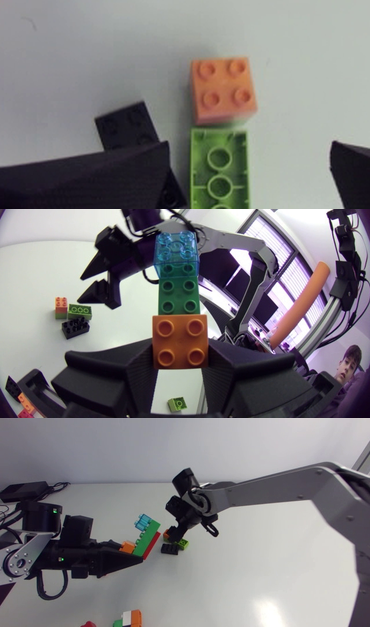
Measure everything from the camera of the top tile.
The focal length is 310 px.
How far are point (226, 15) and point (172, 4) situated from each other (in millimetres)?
40

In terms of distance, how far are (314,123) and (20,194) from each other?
186 millimetres

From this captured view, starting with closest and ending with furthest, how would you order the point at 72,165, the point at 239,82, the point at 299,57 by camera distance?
the point at 72,165 → the point at 239,82 → the point at 299,57

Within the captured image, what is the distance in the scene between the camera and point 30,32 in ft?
0.679

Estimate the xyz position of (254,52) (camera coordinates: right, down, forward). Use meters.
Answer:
(0.048, -0.036, 0.209)

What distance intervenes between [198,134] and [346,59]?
0.131 meters

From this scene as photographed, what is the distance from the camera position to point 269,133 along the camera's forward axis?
0.633 feet

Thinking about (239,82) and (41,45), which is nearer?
(239,82)

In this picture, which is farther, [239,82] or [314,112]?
[314,112]

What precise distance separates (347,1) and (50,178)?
255 millimetres

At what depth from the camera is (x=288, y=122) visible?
0.195 m

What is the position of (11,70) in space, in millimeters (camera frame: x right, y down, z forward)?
(-126, -20, 198)

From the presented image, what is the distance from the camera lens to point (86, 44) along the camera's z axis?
0.675 feet

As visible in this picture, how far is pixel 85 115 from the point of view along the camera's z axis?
19.2 cm

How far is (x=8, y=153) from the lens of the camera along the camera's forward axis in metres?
0.182

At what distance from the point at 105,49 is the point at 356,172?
17.0 cm

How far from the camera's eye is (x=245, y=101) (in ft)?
0.513

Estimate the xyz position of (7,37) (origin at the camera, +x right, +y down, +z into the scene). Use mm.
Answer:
(-138, -45, 205)

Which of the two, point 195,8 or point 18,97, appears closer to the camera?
point 18,97

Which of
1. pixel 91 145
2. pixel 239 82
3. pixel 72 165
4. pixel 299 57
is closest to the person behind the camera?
pixel 72 165

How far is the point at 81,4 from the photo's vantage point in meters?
0.215

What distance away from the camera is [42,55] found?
202 millimetres

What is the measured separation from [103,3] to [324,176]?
196mm
